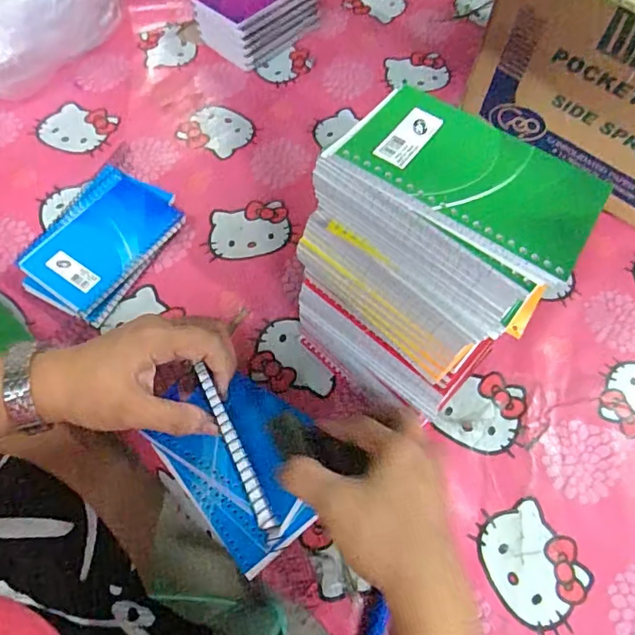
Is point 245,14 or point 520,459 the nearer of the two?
point 520,459

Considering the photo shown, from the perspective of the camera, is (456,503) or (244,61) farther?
(244,61)

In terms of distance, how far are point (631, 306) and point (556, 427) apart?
0.517 feet

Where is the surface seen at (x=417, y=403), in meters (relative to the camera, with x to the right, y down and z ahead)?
(0.074, 0.064, 0.394)

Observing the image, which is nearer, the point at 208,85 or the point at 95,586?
the point at 95,586

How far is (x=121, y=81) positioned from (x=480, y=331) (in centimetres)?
54.3

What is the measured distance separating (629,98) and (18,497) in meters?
0.635

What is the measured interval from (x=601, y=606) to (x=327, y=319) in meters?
0.292

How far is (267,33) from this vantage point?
636 millimetres

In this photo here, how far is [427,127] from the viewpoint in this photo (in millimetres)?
299

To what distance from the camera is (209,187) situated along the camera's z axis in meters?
0.563

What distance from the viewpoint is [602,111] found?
1.633ft

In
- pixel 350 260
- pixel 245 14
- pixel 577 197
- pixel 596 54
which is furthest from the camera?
pixel 245 14

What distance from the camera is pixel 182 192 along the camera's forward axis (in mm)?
557

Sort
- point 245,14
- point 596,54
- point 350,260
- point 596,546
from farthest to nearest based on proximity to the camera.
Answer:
1. point 245,14
2. point 596,54
3. point 596,546
4. point 350,260

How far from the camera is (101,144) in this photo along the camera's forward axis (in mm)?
579

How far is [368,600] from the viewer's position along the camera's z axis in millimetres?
388

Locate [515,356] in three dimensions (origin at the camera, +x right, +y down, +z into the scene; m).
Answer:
(0.179, 0.035, 0.481)

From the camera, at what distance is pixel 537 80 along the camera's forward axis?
519mm

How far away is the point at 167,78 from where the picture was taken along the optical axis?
636 mm

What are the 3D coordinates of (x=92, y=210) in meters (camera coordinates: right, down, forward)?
(-0.214, -0.102, 0.505)

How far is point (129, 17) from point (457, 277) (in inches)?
24.70

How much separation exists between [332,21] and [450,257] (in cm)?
55.1
